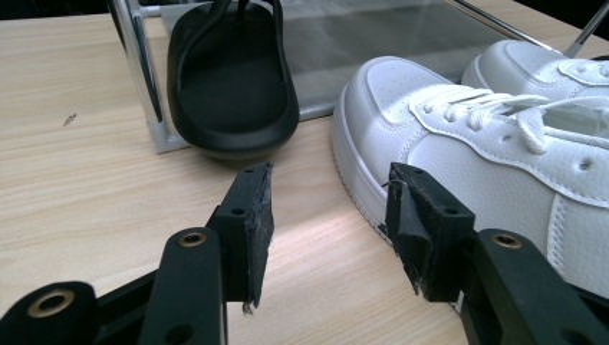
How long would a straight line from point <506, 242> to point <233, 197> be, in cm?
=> That's roughly 6.6 cm.
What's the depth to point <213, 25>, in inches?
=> It's roughly 10.6 in from the lens.
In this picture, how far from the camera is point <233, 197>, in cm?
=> Roughly 8.3 cm.
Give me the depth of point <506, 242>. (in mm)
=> Maybe 69 mm.
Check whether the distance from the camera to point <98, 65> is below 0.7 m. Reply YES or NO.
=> YES
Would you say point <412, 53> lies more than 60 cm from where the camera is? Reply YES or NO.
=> NO
